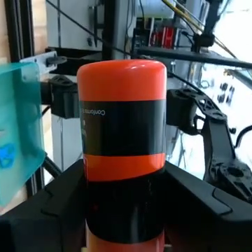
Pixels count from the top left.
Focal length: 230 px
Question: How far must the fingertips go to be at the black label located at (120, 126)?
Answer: Roughly 1.5 in.

